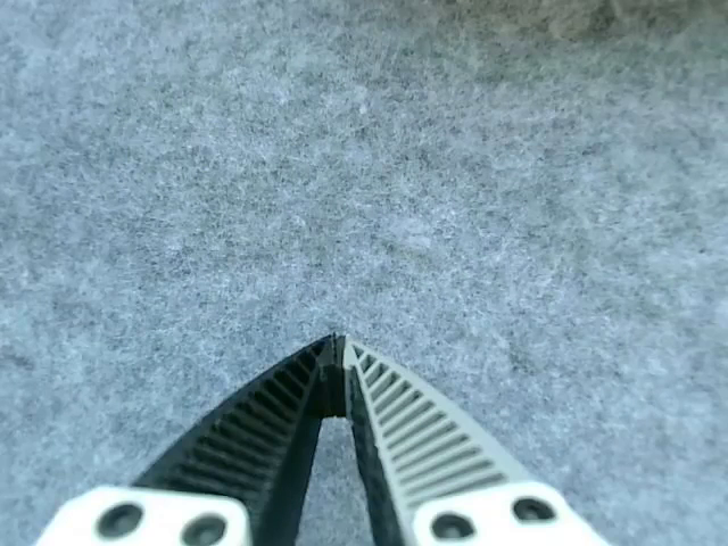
How much is the distance from the surface at (102, 124) to the surface at (428, 374) in cm?
=> ~10.8 centimeters
Does the camera see the surface at (398, 388) from a shorter distance than the surface at (395, 115)? Write 1 for yes and 0 for no.
=> 1
does the camera sit more than 6.1 centimeters from the surface at (445, 147)
Write 1 for yes and 0 for no.
=> 1
From this vantage point, how far off is the surface at (532, 373) in cm?
=> I'd say 13.0 centimeters.
What is the depth value of the surface at (513, 232) in cm?
=> Approximately 13.1 centimeters.
Compute the depth of the surface at (428, 374) in camera coordinates. (Unit: cm)
=> The depth is 13.1 centimeters.
Along the viewing direction, how far away is the surface at (102, 124) in cm?
=> About 13.8 centimeters from the camera.
